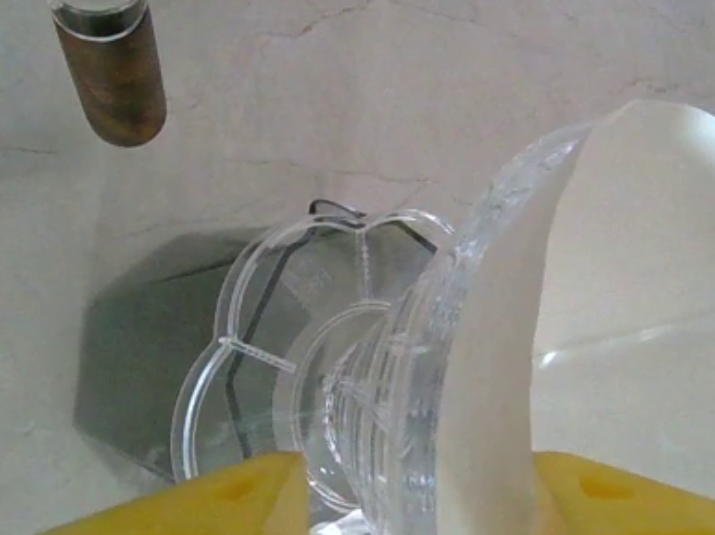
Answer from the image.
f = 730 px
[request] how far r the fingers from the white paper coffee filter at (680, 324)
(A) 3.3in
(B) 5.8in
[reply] A
